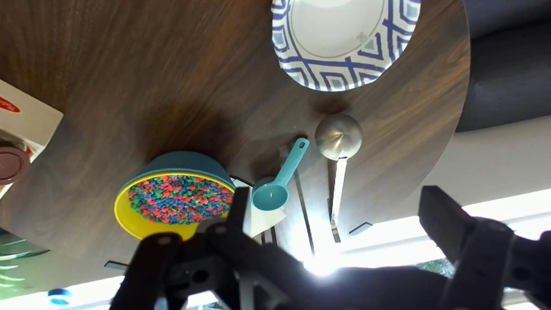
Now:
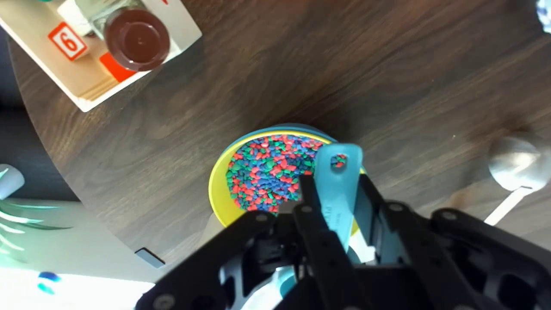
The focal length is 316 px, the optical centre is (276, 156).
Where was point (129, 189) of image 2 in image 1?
[72, 227]
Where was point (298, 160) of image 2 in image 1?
[181, 180]
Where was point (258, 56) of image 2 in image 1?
[116, 116]
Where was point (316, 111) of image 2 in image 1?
[183, 139]
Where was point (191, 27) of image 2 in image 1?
[49, 116]
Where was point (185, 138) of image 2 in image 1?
[94, 183]
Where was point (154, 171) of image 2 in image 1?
[84, 210]
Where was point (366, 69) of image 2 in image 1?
[203, 103]
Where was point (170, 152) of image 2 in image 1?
[88, 195]
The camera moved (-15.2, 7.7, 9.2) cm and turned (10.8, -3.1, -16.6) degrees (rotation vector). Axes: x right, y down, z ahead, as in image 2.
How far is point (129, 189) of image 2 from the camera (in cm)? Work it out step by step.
Match in image 1: (72, 227)
Lens distortion: small
Corrected for the turn = (72, 227) rotated by (-10.8, 3.1, 16.6) degrees = (67, 227)
Parallax in x = 67 - 129 = -62 px
Pixels from centre = 67 - 276 = -209 px
Depth = (focal length * move right - pixels from centre * move ahead) / parallax = (316 * (-15.2) - (-209) * 9.2) / (-62) = (-4803.2 - (-1922.8)) / (-62) = -2880.4 / (-62) = 46.5 cm
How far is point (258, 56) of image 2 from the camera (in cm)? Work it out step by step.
Match in image 1: (116, 116)
Lens distortion: small
Corrected for the turn = (116, 116) rotated by (-10.8, 3.1, 16.6) degrees = (148, 135)
Parallax in x = 148 - 258 = -110 px
Pixels from centre = 148 - 276 = -128 px
Depth = (focal length * move right - pixels from centre * move ahead) / parallax = (316 * (-15.2) - (-128) * 9.2) / (-110) = (-4803.2 - (-1177.6)) / (-110) = -3625.6 / (-110) = 33.0 cm
